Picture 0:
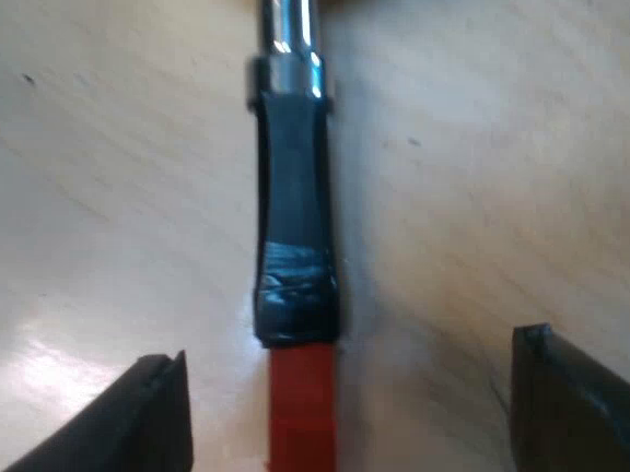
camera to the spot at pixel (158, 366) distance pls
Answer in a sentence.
The distance from the camera to the spot at pixel (158, 366) is 10.7 cm.
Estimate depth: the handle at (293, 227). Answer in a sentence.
Relative to the camera, the handle at (293, 227) sits at a depth of 18.9 cm.
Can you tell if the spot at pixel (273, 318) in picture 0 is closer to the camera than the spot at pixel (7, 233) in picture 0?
Yes.
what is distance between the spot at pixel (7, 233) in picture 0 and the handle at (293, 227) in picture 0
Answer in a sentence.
As the crow flies, the spot at pixel (7, 233) in picture 0 to the handle at (293, 227) in picture 0 is 10.0 cm.
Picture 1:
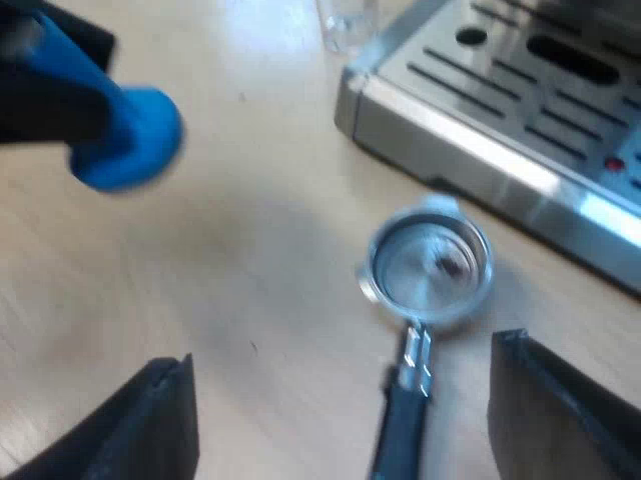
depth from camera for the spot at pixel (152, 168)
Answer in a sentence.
The image puts the spot at pixel (152, 168) at a depth of 24.4 cm.
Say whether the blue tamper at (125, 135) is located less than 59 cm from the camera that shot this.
Yes.
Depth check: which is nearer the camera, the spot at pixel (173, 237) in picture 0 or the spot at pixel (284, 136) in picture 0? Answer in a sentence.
Of the spot at pixel (173, 237) in picture 0 and the spot at pixel (284, 136) in picture 0, the lower depth value goes to the spot at pixel (284, 136) in picture 0.
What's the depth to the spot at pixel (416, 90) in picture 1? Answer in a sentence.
From the lens, the spot at pixel (416, 90) in picture 1 is about 34.8 cm away.
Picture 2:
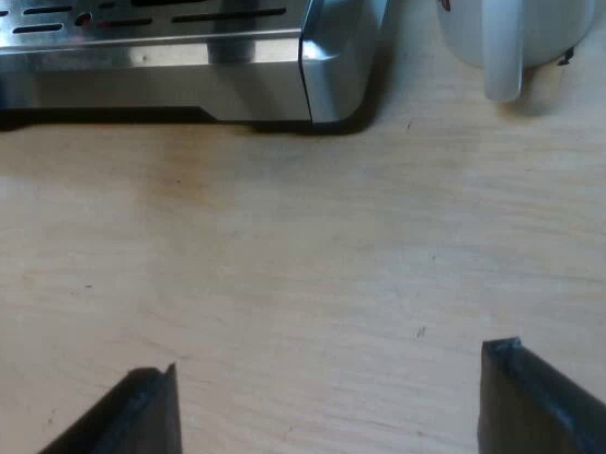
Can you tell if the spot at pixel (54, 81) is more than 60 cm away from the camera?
No.
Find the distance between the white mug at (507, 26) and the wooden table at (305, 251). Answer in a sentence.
The white mug at (507, 26) and the wooden table at (305, 251) are 13.7 cm apart.
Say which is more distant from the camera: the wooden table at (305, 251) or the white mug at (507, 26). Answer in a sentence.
Seen from the camera, of the wooden table at (305, 251) and the white mug at (507, 26) the further one is the wooden table.
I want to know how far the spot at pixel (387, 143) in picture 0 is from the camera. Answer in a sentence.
Looking through the camera, the spot at pixel (387, 143) in picture 0 is about 22.1 cm away.
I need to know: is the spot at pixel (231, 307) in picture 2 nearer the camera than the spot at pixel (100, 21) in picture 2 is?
Yes.
